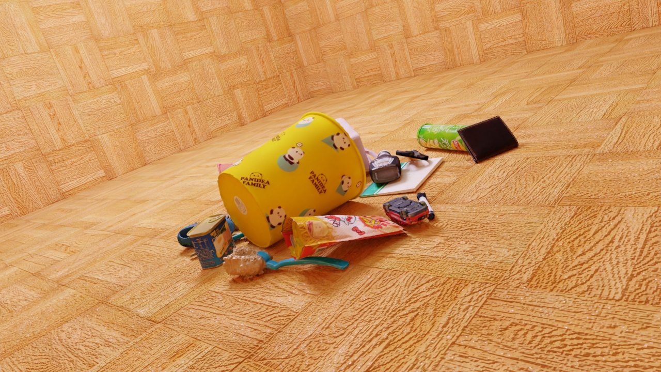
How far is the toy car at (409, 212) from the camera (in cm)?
90.0
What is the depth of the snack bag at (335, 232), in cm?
85.7
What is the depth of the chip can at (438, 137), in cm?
127.7
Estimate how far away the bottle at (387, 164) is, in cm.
122.3
